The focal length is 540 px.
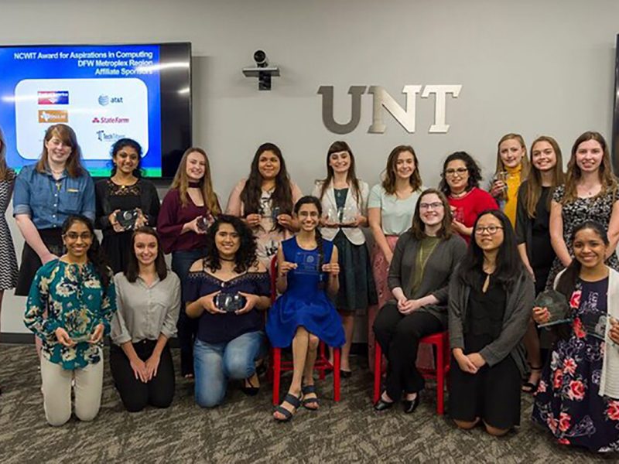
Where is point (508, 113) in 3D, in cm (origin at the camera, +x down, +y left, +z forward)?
(-85, -143, 393)

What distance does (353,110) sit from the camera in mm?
3997

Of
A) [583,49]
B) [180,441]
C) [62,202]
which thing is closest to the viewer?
[180,441]

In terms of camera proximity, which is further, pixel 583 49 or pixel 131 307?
pixel 583 49

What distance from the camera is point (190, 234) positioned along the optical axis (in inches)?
133

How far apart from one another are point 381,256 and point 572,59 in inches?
77.5

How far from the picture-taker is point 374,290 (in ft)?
11.8

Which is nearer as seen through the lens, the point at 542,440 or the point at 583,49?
the point at 542,440

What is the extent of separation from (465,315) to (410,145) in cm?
160

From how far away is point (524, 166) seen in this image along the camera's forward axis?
3.59 meters

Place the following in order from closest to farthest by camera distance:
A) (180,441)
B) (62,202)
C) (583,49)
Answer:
(180,441) → (62,202) → (583,49)

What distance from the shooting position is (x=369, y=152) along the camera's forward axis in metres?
4.03

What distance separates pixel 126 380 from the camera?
2.96 m

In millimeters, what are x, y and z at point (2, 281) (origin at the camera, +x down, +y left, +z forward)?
(290, 1813, 3183)

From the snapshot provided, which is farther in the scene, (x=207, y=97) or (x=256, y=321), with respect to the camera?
(x=207, y=97)

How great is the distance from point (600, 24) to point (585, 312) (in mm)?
2339

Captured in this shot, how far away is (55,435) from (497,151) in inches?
131

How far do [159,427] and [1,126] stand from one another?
8.56 ft

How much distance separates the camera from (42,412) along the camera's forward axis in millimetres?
2950

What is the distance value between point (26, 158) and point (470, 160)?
3157 mm

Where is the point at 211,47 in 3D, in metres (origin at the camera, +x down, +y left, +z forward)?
(-1.36, 0.72, 4.01)

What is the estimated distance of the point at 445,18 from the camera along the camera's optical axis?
3.91m

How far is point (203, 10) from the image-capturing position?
157 inches
